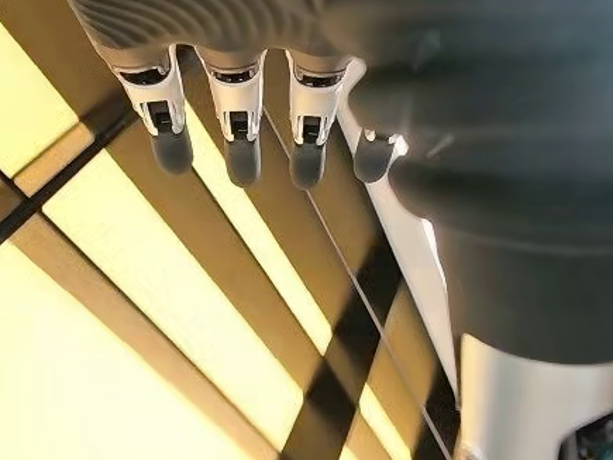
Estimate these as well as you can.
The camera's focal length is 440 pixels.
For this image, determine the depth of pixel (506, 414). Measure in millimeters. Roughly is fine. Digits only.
75
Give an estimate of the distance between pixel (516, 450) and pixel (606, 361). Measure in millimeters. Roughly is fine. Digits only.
24
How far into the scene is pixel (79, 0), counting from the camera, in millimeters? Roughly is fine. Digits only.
83
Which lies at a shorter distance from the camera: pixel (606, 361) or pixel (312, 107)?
pixel (606, 361)
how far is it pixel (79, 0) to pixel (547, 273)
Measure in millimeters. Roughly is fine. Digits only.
91
